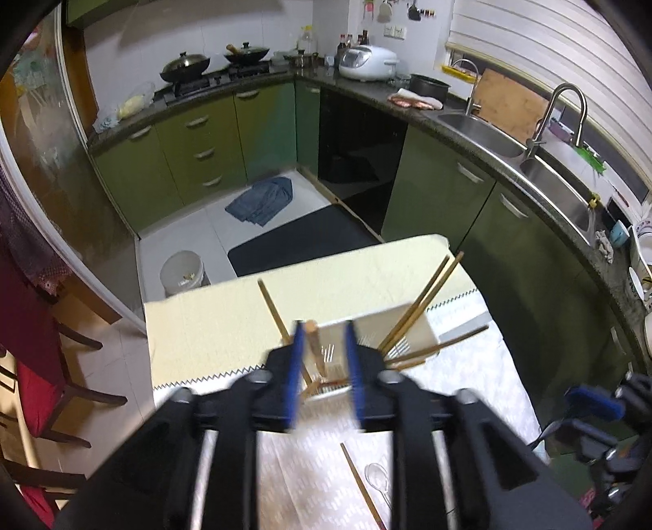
[request] What depth does the camera see pixel <199, 79> at (mm)? Roughly is fine. Format: JSON
[reply] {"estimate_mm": 1057}
[request] Does the camera see pixel <148, 227> at a greater distance than pixel <175, 89>? Format: JSON
[reply] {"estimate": true}
[request] Is the gap between the camera and pixel <428, 232> smaller than 670 mm? Format: JSON
[reply] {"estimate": false}
